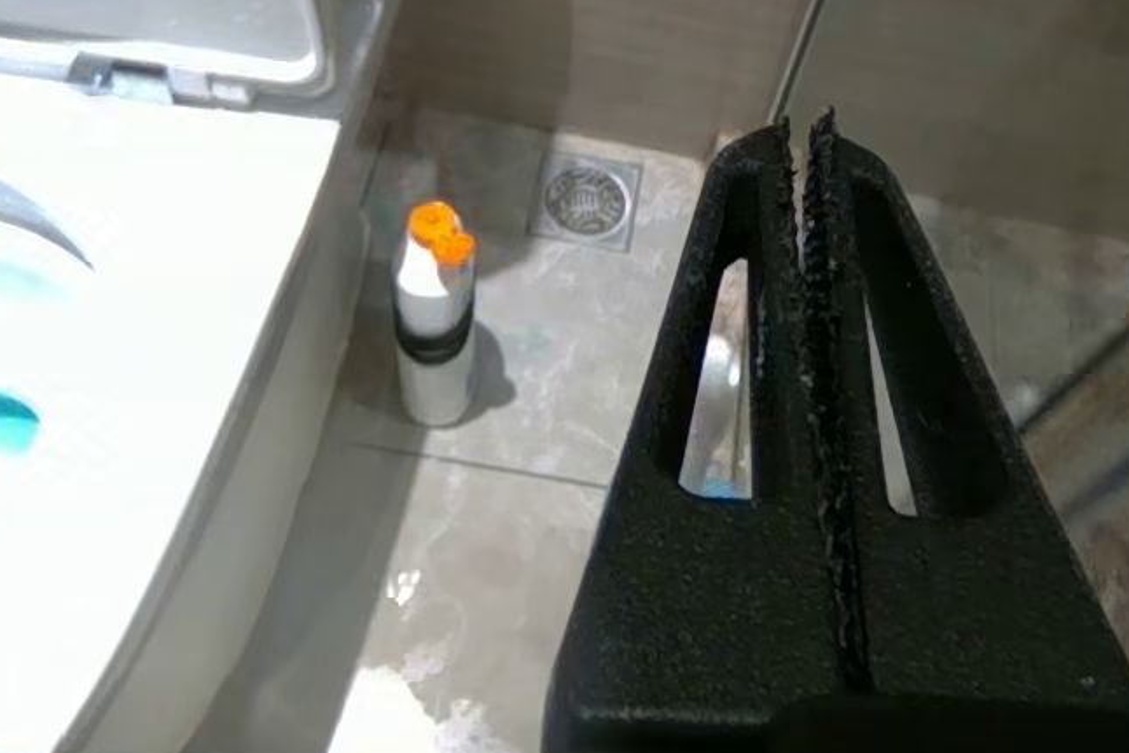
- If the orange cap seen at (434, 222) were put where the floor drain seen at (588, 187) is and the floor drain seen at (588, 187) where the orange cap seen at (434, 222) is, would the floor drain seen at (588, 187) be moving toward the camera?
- Yes
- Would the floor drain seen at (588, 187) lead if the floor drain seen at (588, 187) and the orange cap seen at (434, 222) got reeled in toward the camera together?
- No
